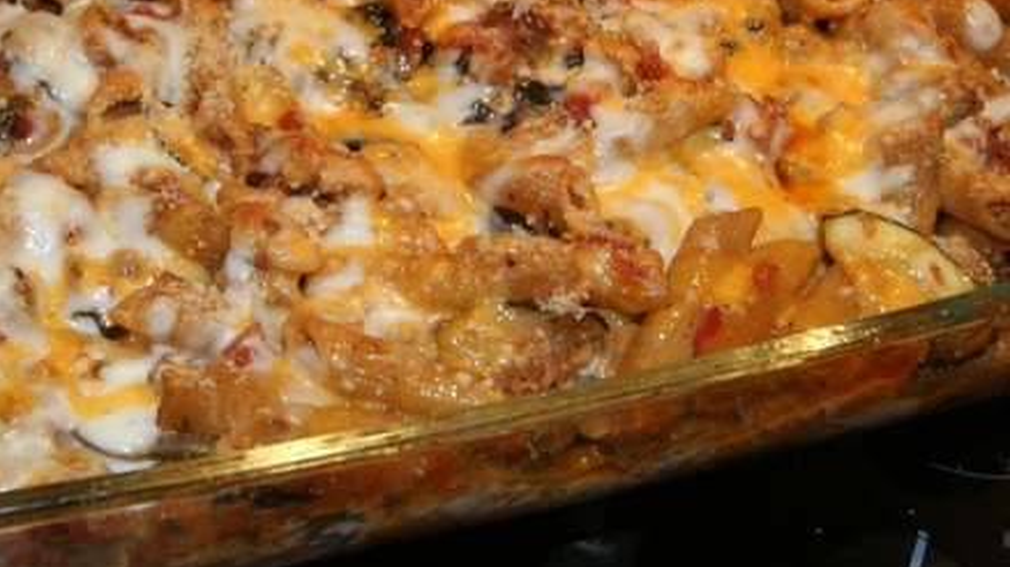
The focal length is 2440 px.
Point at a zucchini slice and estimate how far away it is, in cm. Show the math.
Location: (891, 261)
Opposite edges: (824, 231), (965, 291)
Size in the image = √((965 - 824)² + (291 - 231)²) = 153 px
Real size ≈ 3.9 cm
Depth = focal length × real size / size in the image = 2440 × 3.9 / 153 = 62.2 cm
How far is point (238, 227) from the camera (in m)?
0.610
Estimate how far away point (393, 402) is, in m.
0.580
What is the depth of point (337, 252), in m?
0.615
